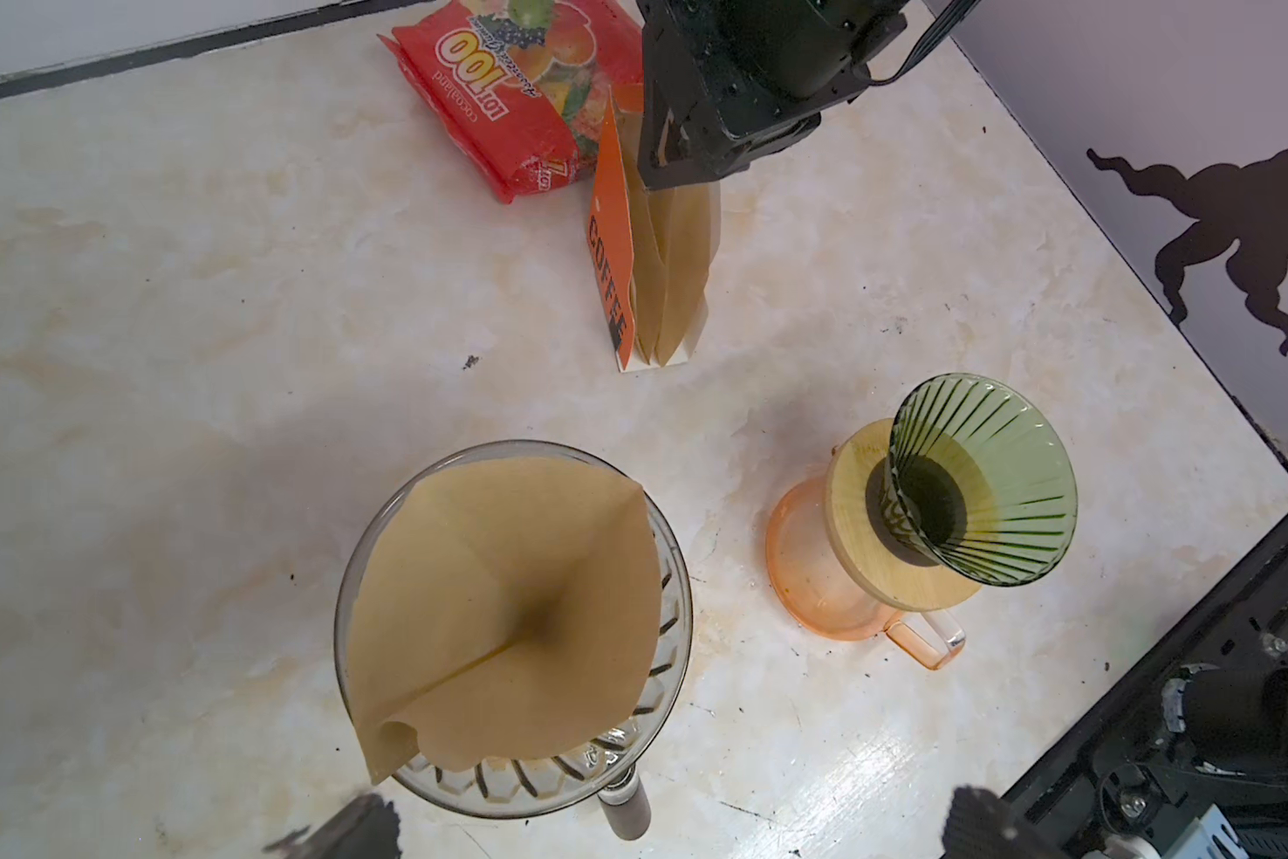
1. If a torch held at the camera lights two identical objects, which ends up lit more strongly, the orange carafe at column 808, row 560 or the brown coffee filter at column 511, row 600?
The brown coffee filter.
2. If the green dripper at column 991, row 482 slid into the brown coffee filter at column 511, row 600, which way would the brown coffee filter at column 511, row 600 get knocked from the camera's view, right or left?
Left.
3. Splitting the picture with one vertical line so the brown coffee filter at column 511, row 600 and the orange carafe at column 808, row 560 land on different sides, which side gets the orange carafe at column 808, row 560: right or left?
Right.
